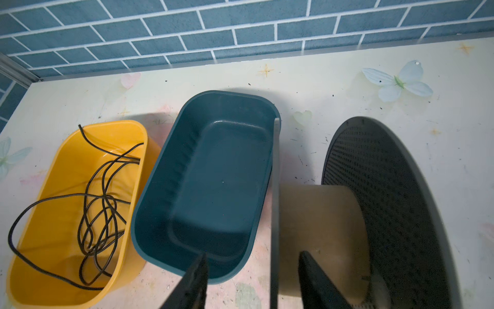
For the grey perforated spool at [369, 163] to be kept by the crop, which half of the frame should be trimmed off, left or right?
Options: left | right
left
Which vertical edge of the picture, right or left, is nearest to the yellow tray at [49, 245]?
Options: right | left
left
On a centred gripper, which side is a bumper pad against the grey perforated spool at [369, 163] least needed, right or left?
Options: right | left
left
